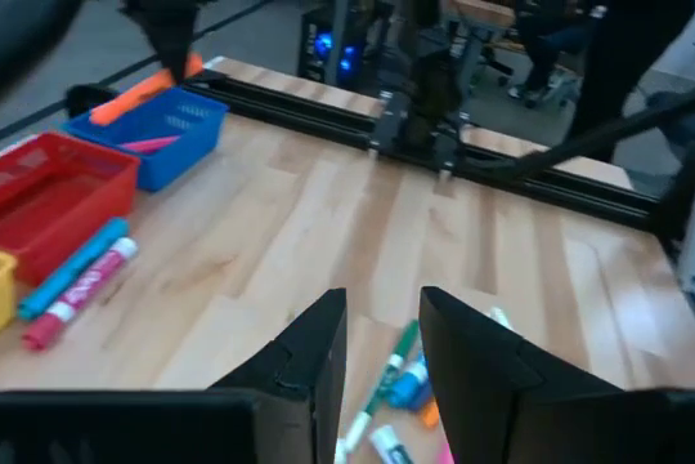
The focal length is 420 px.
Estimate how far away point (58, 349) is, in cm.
31.9
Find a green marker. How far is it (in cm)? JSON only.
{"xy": [395, 361], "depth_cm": 35.1}
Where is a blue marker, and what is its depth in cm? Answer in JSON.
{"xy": [35, 303], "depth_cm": 32.7}
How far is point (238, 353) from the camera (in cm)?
34.3
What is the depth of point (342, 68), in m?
2.30
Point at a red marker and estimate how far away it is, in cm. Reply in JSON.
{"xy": [46, 328], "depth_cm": 31.5}
